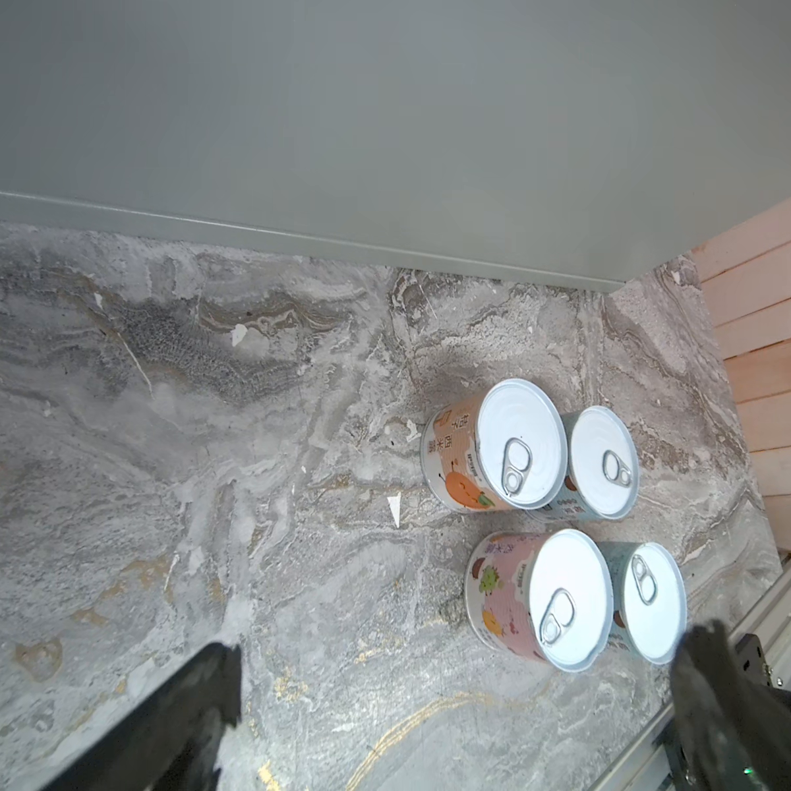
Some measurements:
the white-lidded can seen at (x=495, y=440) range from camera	26 cm.
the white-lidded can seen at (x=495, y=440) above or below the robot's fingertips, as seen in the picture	Above.
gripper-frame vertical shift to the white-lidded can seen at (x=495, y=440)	4 cm down.
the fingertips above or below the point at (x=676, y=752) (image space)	Above.
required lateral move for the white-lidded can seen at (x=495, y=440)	Right.
